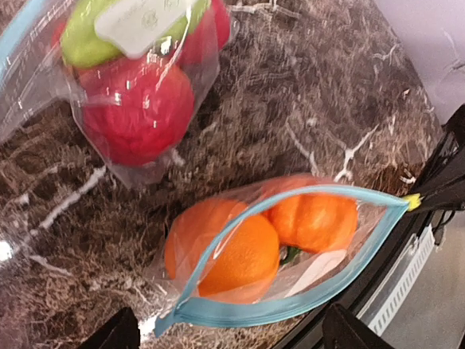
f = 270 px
[INFO] tool-frame planar fingertip move to the blue strip seen at <33, 9>: Left by 10.2 cm, up by 12.6 cm.
